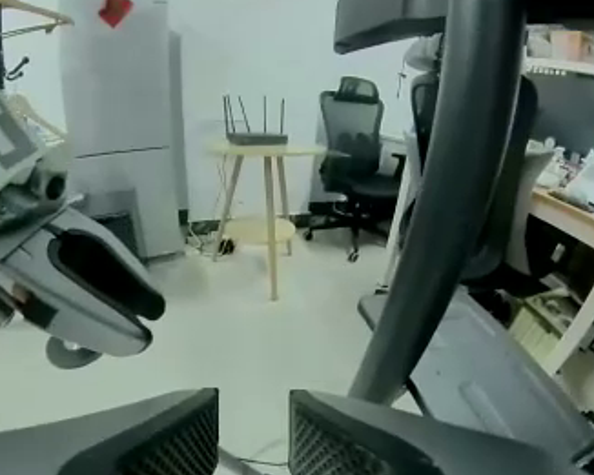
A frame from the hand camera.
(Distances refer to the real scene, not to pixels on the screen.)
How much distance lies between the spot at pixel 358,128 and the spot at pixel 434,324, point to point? 198.1 centimeters
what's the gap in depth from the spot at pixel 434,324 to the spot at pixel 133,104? 90.6 centimeters
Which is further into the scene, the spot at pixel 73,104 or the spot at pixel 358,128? The spot at pixel 358,128
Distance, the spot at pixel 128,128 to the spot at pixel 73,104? 29.2 centimeters
